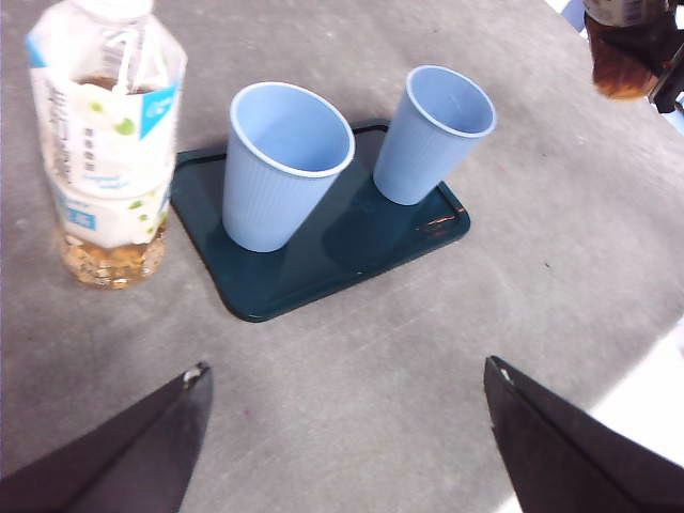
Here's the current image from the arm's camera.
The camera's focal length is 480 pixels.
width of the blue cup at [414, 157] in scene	0.072 meters
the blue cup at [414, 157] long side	0.123 meters
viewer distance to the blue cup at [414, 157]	0.422 meters
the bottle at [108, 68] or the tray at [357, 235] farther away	the tray
